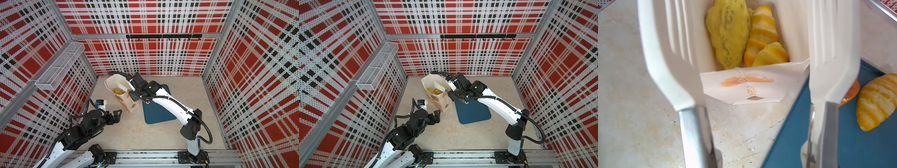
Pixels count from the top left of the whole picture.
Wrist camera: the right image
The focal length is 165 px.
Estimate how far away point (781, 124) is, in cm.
36.1
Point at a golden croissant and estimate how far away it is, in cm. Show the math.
Pixel: (877, 102)
Opposite edges: (875, 127), (880, 76)
Size in the image = sqrt((880 - 875)^2 + (127 - 76)^2) = 51 px
True size: about 10.4 cm
Depth = focal length * true size / size in the image = 165 * 10.4 / 51 = 33.6 cm
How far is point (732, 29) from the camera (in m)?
0.243
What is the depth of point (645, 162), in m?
0.333
